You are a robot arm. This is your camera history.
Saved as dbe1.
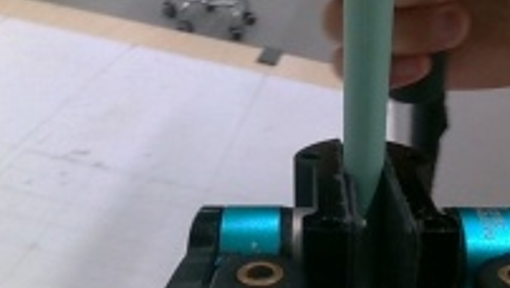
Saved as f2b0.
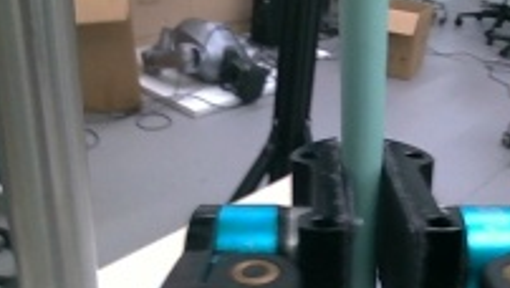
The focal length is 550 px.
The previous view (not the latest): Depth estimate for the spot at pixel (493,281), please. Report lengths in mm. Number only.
67
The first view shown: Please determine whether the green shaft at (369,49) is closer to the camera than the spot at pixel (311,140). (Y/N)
Y
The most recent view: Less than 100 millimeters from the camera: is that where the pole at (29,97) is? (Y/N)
N
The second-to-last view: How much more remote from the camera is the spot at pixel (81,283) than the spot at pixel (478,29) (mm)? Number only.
42
